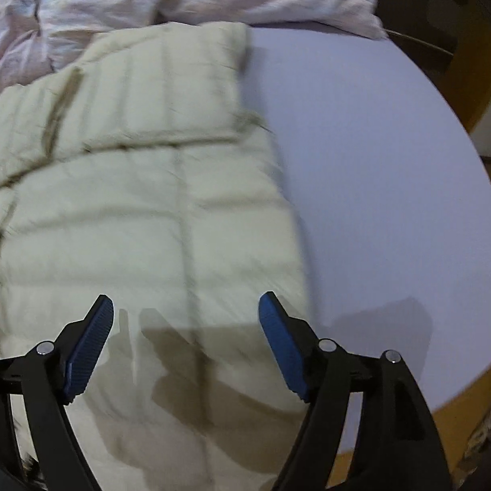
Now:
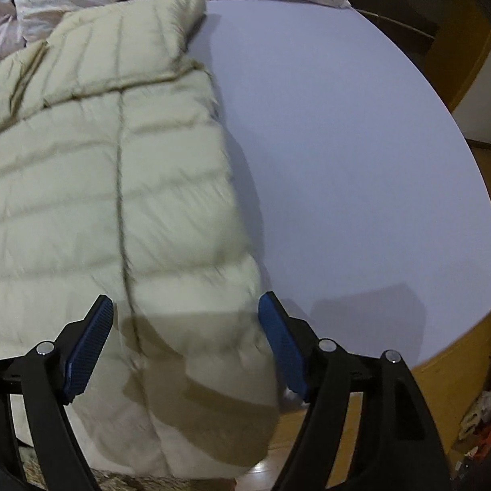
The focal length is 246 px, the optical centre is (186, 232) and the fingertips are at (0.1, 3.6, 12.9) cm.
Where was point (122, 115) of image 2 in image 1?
[181, 178]
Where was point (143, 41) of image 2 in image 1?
[196, 86]
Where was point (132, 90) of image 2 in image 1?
[190, 148]
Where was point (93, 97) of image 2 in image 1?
[143, 148]
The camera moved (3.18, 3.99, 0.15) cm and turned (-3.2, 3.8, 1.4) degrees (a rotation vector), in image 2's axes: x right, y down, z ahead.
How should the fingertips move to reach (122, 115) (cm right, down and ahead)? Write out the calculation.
In image 1: (181, 178)
Lens distortion: too large to triangulate
Estimated depth ≈ 16.2 cm
Right of the camera ≈ -4.8 cm
Down from the camera ≈ -8.6 cm
Offset = (right, down, depth) − fingertips = (-4.8, -8.6, 16.2) − (0.1, 3.6, 12.9) = (-4.9, -12.2, 3.3) cm
Between the fingers? no
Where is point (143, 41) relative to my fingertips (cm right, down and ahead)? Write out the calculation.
In image 1: (196, 86)
Lens distortion: too large to triangulate
Estimated depth ≈ 16.6 cm
Right of the camera ≈ -3.8 cm
Down from the camera ≈ -16.7 cm
Offset = (right, down, depth) − fingertips = (-3.8, -16.7, 16.6) − (0.1, 3.6, 12.9) = (-3.9, -20.3, 3.7) cm
Between the fingers? no
